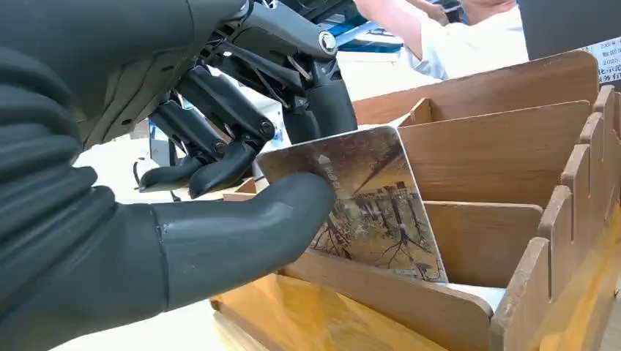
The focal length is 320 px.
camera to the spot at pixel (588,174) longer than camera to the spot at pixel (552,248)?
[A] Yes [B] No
A
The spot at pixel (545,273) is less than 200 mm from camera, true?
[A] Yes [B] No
A
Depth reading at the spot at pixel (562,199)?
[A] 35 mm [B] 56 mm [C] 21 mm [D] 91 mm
D
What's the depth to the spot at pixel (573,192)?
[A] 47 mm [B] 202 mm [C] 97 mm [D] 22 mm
C
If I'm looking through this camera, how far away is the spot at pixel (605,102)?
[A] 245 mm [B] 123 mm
B
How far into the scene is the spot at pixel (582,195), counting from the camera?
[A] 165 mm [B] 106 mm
B
